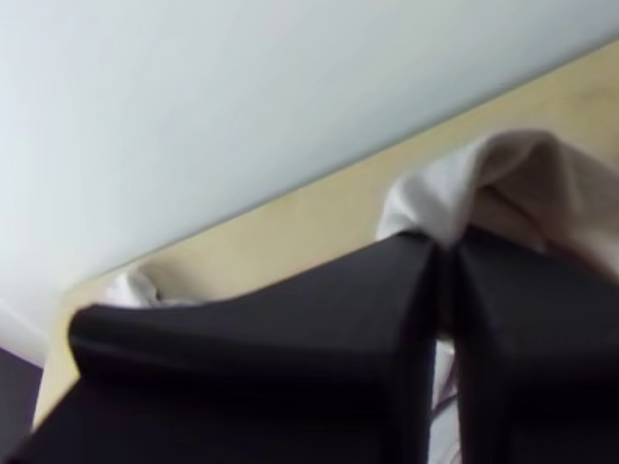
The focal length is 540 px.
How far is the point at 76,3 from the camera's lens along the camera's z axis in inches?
15.56

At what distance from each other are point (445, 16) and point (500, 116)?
86 millimetres

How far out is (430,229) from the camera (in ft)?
0.32

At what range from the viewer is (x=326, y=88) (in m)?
0.44

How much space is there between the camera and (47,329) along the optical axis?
3.565ft

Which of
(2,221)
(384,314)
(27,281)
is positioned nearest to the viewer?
(384,314)

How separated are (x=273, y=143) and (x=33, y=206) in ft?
1.26

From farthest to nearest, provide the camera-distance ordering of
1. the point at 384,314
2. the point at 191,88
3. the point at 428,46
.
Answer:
the point at 191,88 → the point at 428,46 → the point at 384,314

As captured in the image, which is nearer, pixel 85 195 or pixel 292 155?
pixel 292 155

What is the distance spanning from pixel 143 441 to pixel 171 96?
0.46 meters

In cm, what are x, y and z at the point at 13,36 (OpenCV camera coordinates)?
(-29.1, -15.6, 43.2)

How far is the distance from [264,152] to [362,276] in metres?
0.46

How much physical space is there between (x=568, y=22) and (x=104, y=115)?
432mm

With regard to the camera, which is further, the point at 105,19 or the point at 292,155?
the point at 292,155

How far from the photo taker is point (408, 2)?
35.9 cm

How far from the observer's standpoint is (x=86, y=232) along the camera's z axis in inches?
27.53

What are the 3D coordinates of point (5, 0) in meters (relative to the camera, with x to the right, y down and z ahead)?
(-0.287, -0.177, 0.398)

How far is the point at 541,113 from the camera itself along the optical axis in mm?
340

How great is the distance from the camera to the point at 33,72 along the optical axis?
1.534 feet

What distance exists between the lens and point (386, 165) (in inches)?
17.21

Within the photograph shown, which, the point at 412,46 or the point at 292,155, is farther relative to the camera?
the point at 292,155

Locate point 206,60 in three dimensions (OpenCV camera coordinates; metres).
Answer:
(-0.090, -0.137, 0.431)

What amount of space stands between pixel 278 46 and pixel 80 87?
0.21 meters
